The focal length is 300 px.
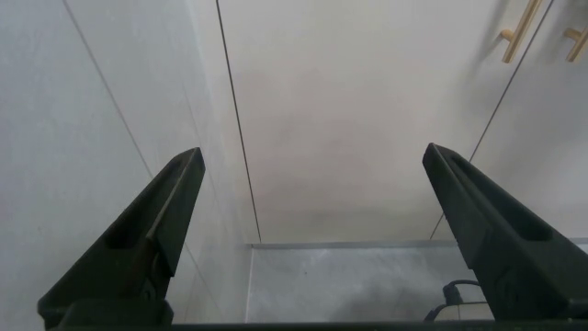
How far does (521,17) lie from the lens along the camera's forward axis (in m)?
0.373

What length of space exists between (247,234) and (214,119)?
1.080 feet

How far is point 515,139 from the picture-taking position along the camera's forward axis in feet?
1.679

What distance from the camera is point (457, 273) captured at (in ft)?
2.379

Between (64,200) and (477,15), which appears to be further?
(477,15)

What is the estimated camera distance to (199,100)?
384mm

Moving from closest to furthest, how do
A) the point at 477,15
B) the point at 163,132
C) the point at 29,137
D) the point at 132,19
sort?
the point at 29,137
the point at 132,19
the point at 163,132
the point at 477,15

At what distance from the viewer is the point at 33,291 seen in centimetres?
14.4

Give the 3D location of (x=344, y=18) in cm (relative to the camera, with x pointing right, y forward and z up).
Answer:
(6.4, 36.7, 18.5)

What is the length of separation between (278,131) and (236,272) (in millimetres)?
302

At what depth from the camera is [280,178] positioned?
56.0 cm

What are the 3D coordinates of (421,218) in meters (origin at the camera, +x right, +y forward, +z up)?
(0.281, 0.651, -0.107)

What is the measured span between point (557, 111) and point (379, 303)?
1.651ft

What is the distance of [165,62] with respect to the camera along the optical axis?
0.287m

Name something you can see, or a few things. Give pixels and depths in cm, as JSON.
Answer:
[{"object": "grey floor", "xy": [349, 285], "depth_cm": 71.0}]

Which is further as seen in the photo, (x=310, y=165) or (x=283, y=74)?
(x=310, y=165)

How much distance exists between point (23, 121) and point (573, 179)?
2.692 ft

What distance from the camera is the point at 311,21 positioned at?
0.367 m
